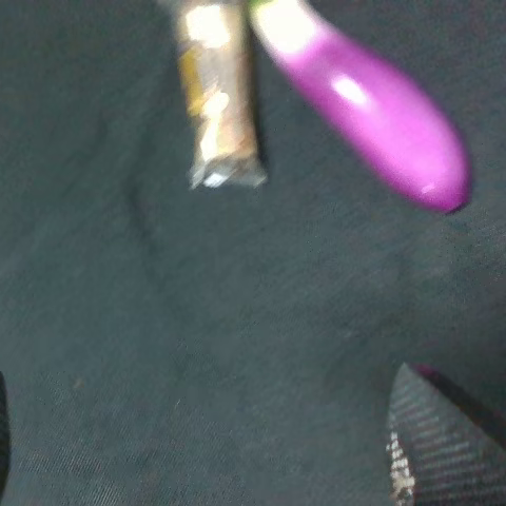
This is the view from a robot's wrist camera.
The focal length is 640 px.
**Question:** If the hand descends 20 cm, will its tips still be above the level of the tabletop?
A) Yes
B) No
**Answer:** A

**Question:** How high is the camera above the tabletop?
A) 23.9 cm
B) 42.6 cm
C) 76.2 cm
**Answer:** B

